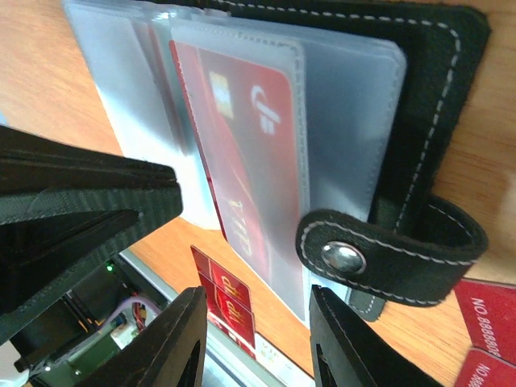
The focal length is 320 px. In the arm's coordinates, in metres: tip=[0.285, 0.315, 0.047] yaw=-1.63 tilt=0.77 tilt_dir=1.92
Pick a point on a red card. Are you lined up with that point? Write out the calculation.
Red card: pixel (488, 302)
Spot straight below the gripper: (284, 276)
Error right in the image ≈ 0.049 m
Error up in the image ≈ 0.011 m, ignoring height (the point only appears below the landing spot because of the viewpoint)
Image right, in the arm's axes = (cos(yaw), sin(yaw)) = (cos(-1.63), sin(-1.63)) = (-0.059, -0.998)
Image up, in the arm's axes = (-sin(yaw), cos(yaw)) = (0.998, -0.059)
Move = error right · image right + error up · image up = 0.049 · (-0.059, -0.998) + 0.011 · (0.998, -0.059) = (0.008, -0.050) m
Target = tip + move = (0.285, 0.315) + (0.008, -0.050) = (0.293, 0.265) m
Length of the move = √(0.008² + (-0.050)²) = 0.051 m
Lined up (within 0.02 m)? 0.051 ≥ 0.02, so no
